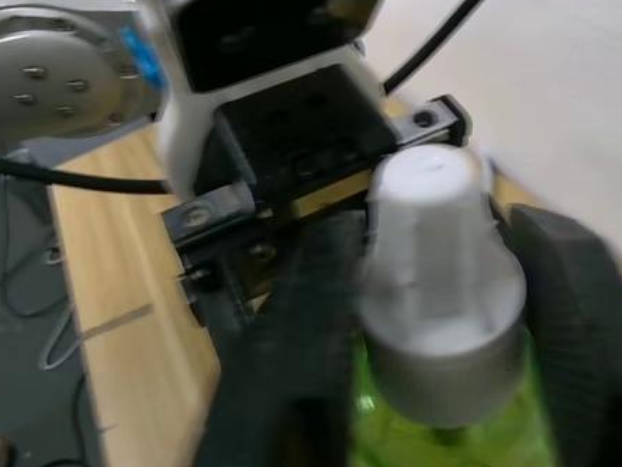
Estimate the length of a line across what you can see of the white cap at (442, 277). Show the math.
True size ≈ 4.4 cm
Endpoints: (442, 146), (442, 426)
Size in pixels = 426 - 146 = 280 px
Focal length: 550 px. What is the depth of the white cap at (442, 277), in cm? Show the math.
Distance from the camera = focal length · true size / size in pixels = 550 · 4.4 / 280 = 8.6 cm
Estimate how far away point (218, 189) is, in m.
0.137
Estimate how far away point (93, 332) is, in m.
0.377
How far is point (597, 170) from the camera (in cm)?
37.0
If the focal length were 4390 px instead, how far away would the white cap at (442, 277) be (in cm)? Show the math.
Distance from the camera = focal length · true size / size in pixels = 4390 · 4.4 / 280 = 69.0 cm
